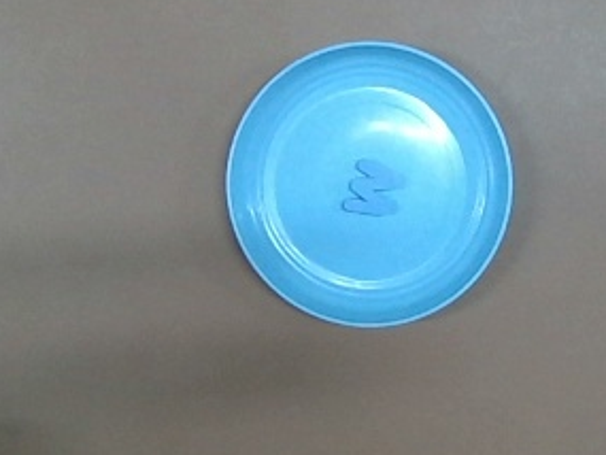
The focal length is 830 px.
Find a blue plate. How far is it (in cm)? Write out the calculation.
Pixel: (368, 177)
Endpoints: (228, 184), (511, 184)
Apparent size = 511 − 228 = 283 px
Actual size ≈ 19.6 cm
Depth = focal length × actual size ÷ apparent size = 830 × 19.6 ÷ 283 = 57.5 cm
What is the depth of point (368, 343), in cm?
60.3
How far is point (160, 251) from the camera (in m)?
0.599
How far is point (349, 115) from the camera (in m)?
0.580
